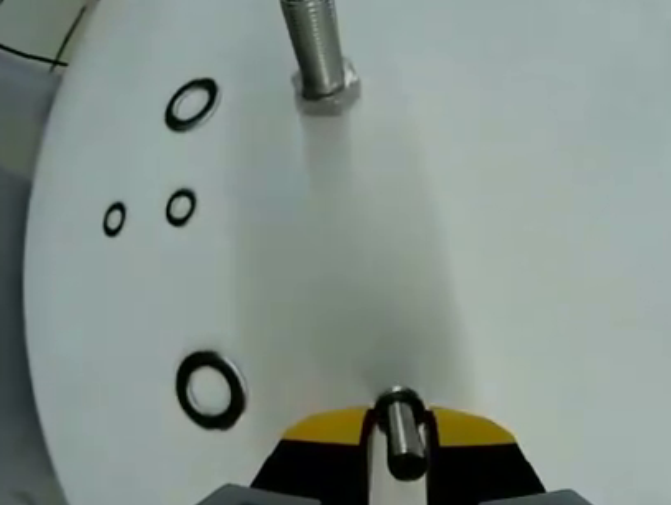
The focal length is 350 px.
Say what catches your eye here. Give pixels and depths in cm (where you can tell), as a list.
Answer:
- small bolt [404, 436]
- large bolt [315, 40]: 11.5 cm

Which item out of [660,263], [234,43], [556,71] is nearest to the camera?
[660,263]

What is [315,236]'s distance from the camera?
144 millimetres

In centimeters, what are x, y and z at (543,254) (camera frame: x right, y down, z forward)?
(8.7, 0.1, 12.9)

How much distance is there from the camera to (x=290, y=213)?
14.8 cm

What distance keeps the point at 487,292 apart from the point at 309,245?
7.5 centimetres

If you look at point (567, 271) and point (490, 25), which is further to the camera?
point (490, 25)

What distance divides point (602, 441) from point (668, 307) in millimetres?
76

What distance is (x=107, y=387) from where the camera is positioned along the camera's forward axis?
0.470 ft

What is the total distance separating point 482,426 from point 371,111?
13.7 centimetres

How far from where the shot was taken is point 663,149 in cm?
13.0

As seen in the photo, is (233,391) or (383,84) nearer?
(233,391)

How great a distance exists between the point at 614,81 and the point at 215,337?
25.9 cm

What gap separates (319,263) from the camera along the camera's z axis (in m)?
0.141

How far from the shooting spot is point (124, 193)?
0.538 feet

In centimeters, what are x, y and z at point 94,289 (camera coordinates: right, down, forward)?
(-13.1, 1.9, 15.5)

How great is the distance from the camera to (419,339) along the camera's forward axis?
13.0cm

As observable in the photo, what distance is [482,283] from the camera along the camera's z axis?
0.131m
